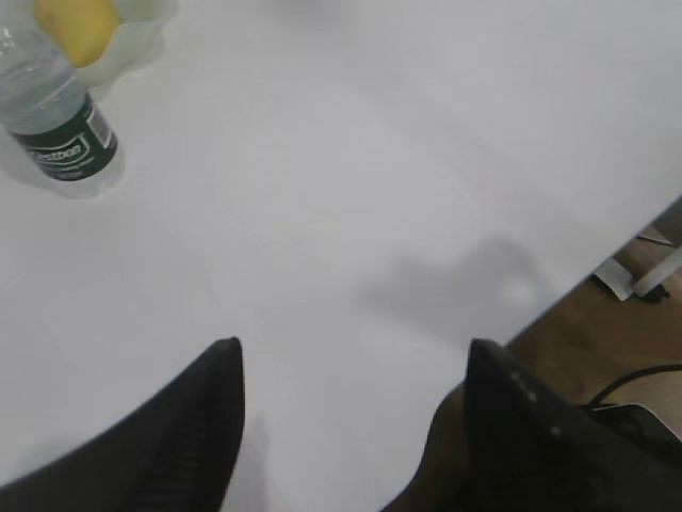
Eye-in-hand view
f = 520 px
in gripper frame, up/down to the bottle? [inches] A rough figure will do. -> Seen from the wrist camera, the bottle sits off the gripper axis vertically, at 1 inch up.
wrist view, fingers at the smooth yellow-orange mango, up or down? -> Judging by the wrist camera, the tool tip reaches alignment with the smooth yellow-orange mango by moving up.
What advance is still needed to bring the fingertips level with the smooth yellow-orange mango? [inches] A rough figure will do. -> Along the gripper's pointing direction, the smooth yellow-orange mango lies ahead of the fingertips by 15 inches.
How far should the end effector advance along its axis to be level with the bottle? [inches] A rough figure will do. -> The forward distance from the fingertips along the approach axis to the bottle is 10 inches.
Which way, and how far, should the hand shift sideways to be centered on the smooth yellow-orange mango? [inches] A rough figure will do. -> The lateral offset of the smooth yellow-orange mango from the gripper fingertips is 9 inches to the left.
